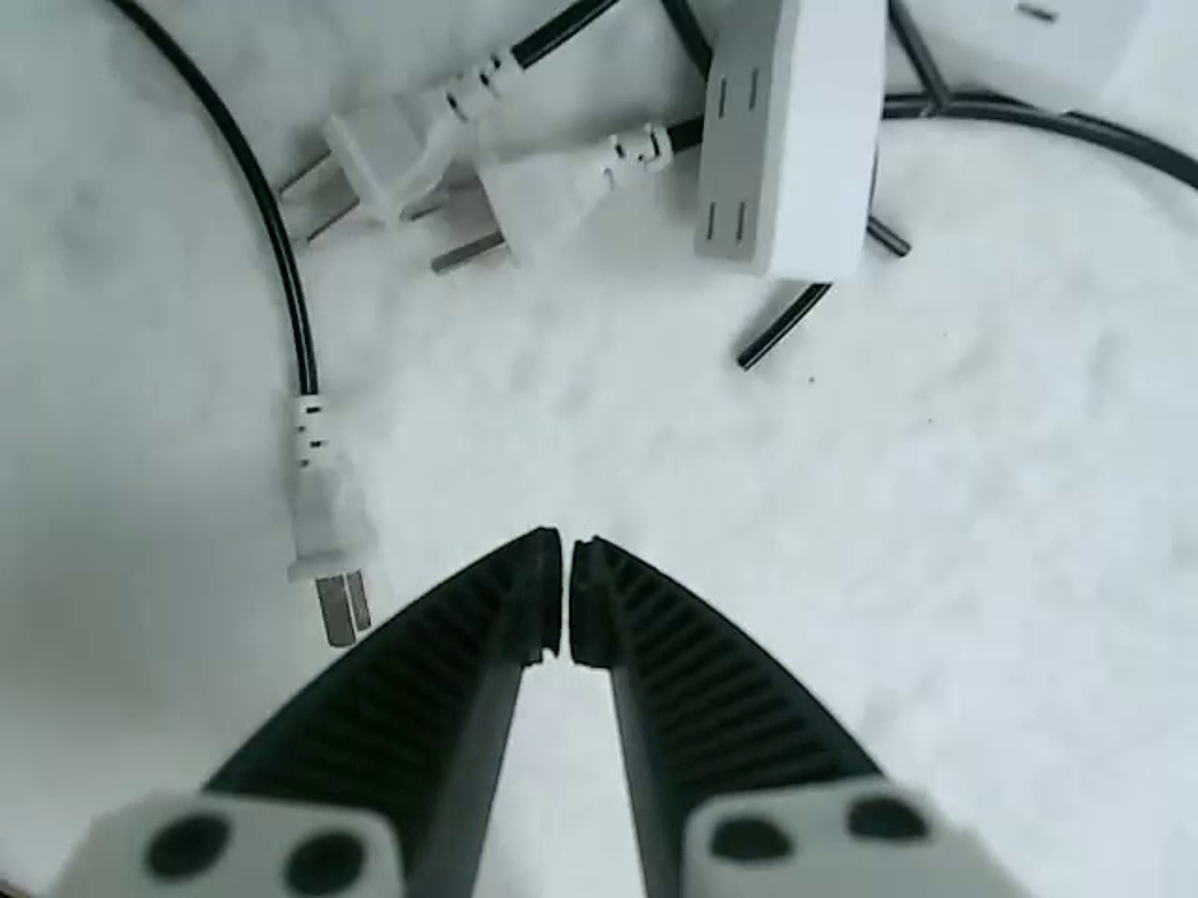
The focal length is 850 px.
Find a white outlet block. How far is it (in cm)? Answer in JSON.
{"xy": [796, 83], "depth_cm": 13.4}
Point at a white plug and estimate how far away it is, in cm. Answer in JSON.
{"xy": [394, 148], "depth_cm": 15.7}
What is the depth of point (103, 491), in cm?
18.6
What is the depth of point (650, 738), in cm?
8.9
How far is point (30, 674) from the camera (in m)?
0.196
